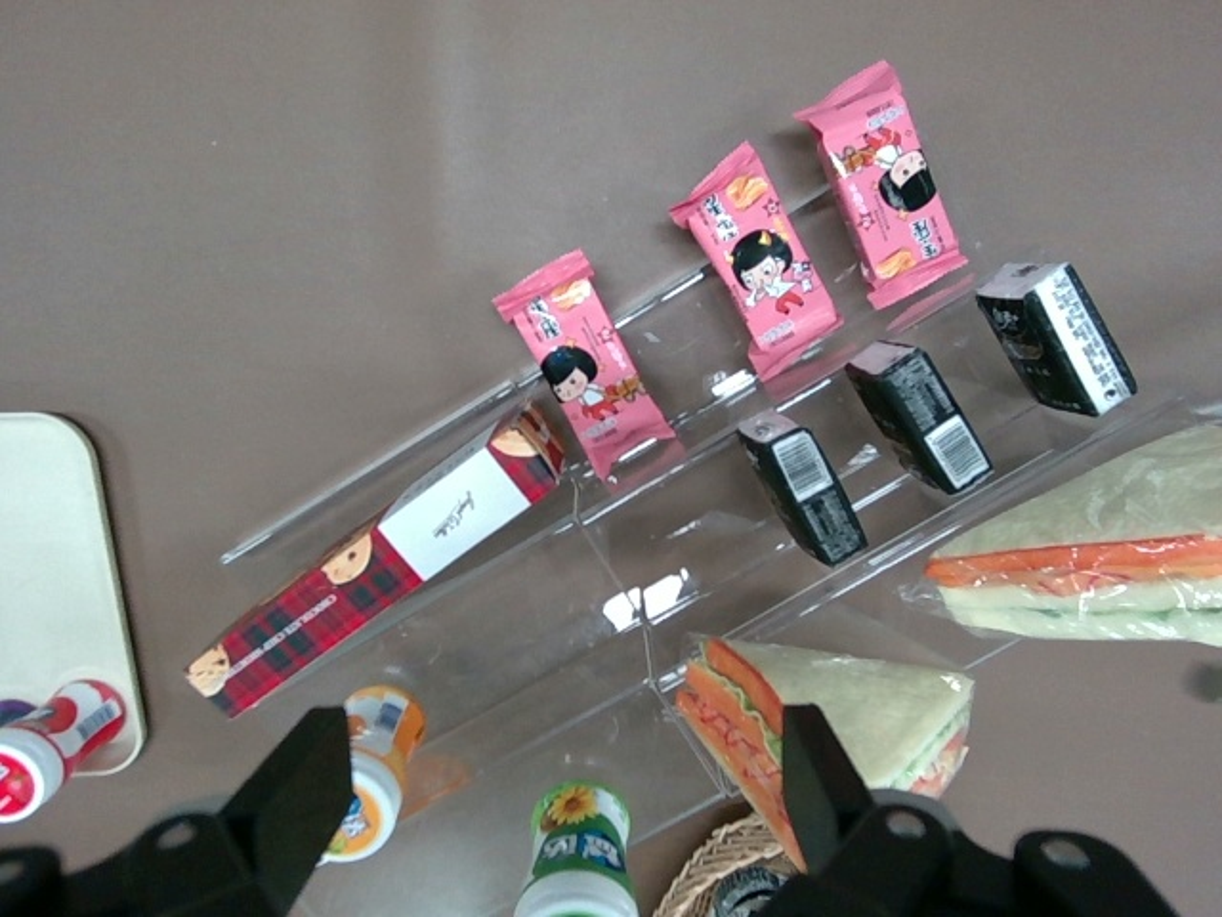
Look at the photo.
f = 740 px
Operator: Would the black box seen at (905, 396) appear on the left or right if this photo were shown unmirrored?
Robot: Right
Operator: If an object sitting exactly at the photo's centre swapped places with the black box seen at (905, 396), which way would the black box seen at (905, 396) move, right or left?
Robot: Left
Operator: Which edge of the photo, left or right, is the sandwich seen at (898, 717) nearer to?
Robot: Right
